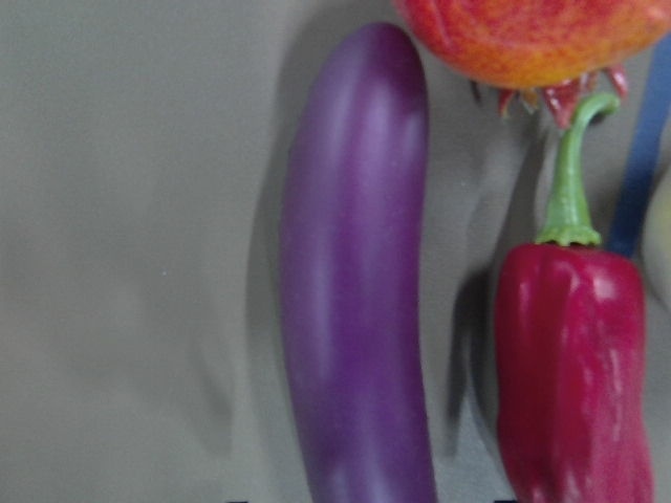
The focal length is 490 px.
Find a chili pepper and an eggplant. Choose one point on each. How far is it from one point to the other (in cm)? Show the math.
Chili pepper: pixel (569, 309), depth ≈ 12.6 cm
Eggplant: pixel (350, 225), depth ≈ 12.3 cm
Offset in the image plane ≈ 6.1 cm
Depth offset = 12.6 - 12.3 = 0.3 cm
Total distance = sqrt(offset in the image plane^2 + depth offset^2) = sqrt(6.1^2 + 0.3^2) = 6.1 cm
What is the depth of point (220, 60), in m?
0.15
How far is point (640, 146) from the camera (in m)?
0.16
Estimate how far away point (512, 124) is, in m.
0.15
